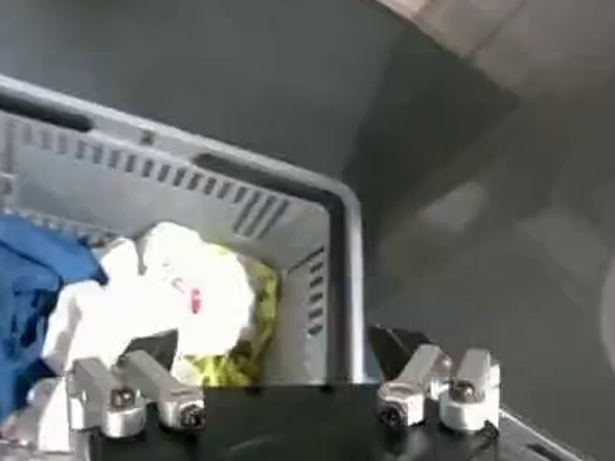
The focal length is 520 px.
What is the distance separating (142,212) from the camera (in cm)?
55.0

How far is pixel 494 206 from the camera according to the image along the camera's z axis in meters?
0.435

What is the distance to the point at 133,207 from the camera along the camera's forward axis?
21.46 inches

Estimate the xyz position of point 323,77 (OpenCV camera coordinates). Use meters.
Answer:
(0.027, -0.292, 0.980)

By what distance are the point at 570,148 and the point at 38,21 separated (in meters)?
0.760

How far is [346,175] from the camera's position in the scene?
860 millimetres

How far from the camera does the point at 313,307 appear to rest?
0.508 meters

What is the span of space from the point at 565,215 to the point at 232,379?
1.123ft

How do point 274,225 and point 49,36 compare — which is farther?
point 49,36

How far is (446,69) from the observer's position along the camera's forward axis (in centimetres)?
67.9

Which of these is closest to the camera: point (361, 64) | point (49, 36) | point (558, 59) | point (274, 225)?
point (558, 59)

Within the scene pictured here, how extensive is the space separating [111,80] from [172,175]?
35.9cm

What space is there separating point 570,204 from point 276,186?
256mm

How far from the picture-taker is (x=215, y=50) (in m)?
0.890

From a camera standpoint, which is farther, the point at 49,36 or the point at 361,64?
the point at 361,64

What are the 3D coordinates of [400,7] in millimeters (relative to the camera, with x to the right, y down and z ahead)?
(208, -507, 1179)

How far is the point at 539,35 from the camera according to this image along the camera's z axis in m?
0.462
